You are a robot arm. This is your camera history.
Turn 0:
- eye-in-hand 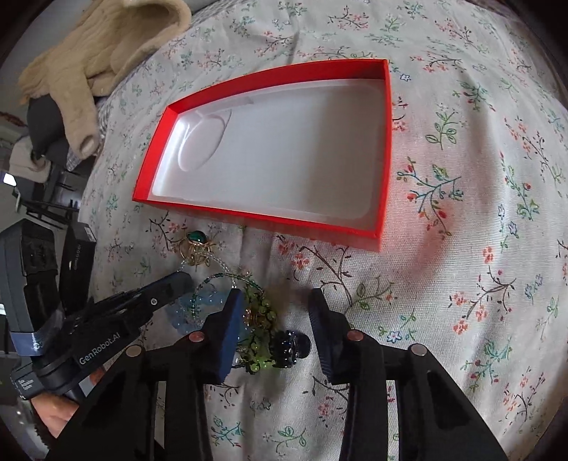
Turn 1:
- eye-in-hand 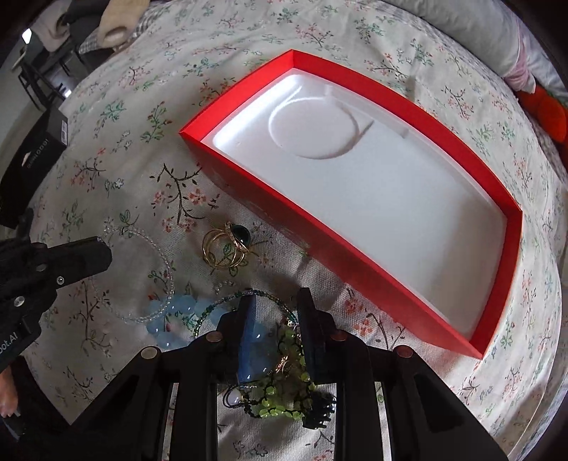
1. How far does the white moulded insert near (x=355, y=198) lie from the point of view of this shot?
Somewhere near 3.9 in.
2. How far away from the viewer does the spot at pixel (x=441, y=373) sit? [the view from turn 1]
Somewhere near 3.8 in.
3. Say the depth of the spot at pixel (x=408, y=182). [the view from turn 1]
Approximately 3.8 in.
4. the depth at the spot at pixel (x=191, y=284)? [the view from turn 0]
Somewhere near 6.9 in.
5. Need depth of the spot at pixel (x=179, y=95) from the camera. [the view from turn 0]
10.4 in or so.
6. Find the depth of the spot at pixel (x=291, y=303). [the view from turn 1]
Roughly 4.9 in.
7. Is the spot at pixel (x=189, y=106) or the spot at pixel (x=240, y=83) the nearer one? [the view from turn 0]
It's the spot at pixel (x=240, y=83).
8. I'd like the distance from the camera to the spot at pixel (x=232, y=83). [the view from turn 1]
Around 6.4 in.
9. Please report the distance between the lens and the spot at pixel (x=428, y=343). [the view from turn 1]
The spot at pixel (x=428, y=343) sits about 4.0 in away.
